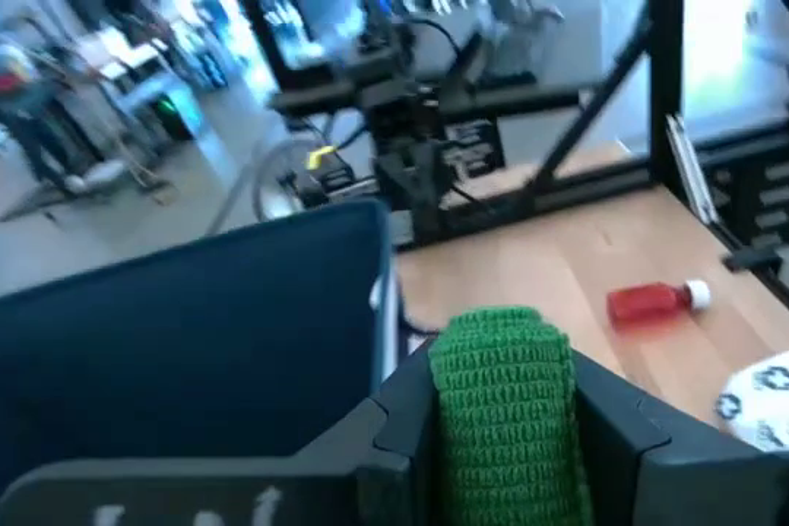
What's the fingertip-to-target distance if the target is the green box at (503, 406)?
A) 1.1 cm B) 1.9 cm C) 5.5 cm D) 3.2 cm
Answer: D)
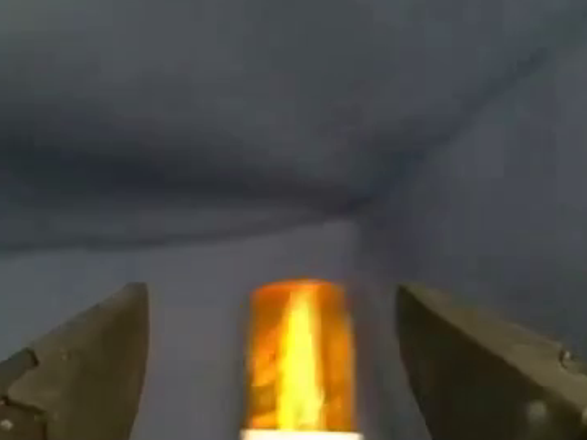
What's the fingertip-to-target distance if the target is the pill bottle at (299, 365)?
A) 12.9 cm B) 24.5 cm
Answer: A)
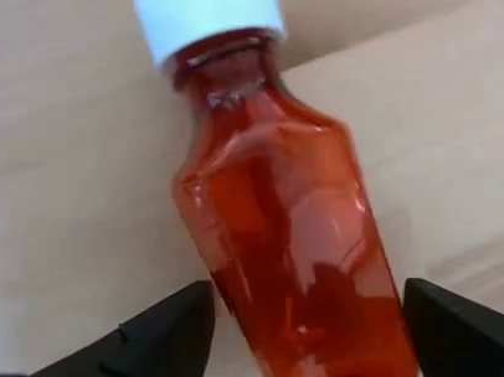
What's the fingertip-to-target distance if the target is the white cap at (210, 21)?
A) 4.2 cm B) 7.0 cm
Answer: B)
